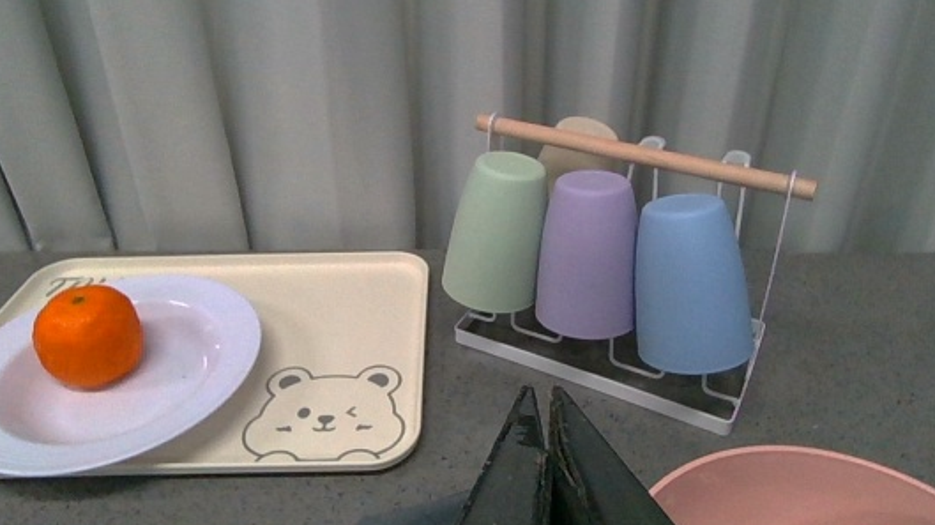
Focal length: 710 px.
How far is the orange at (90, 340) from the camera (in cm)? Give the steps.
True size ≈ 8.0 cm
Edge pixels: (65, 290), (112, 383)
Apparent size = √((112 − 65)² + (383 − 290)²) = 104 px
Depth = focal length × true size ÷ apparent size = 710 × 8.0 ÷ 104 = 54.6 cm
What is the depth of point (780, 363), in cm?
57.9
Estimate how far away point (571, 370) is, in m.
0.559
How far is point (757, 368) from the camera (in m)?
0.573
